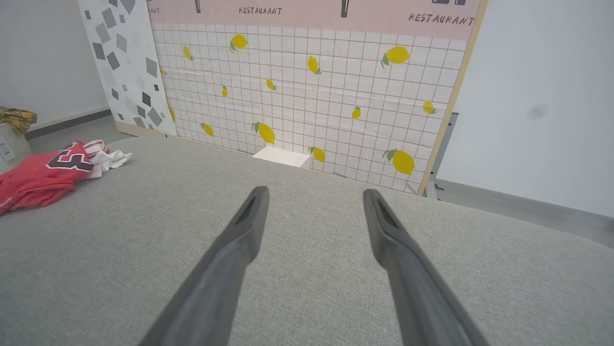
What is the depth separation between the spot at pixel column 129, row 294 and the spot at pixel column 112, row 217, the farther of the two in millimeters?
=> 88
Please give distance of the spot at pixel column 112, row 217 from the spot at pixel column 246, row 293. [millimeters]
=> 233
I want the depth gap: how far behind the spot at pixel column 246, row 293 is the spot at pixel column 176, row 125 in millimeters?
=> 1005
